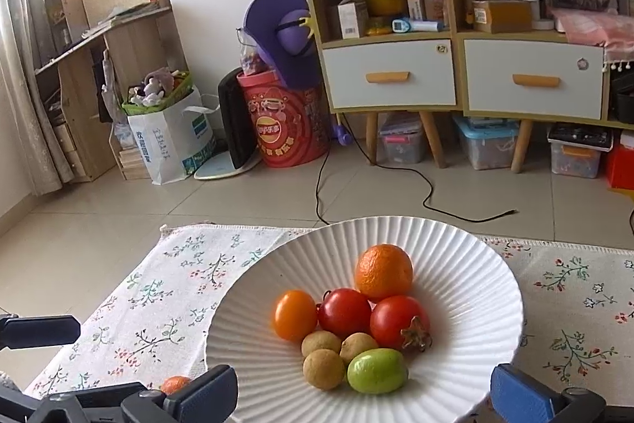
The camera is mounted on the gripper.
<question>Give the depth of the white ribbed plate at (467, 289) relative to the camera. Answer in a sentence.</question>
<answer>The image puts the white ribbed plate at (467, 289) at a depth of 27.4 cm.</answer>
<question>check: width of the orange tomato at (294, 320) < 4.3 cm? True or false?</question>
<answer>True.</answer>
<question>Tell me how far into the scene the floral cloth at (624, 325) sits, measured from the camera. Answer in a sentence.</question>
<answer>From the lens, the floral cloth at (624, 325) is about 25.9 cm away.</answer>
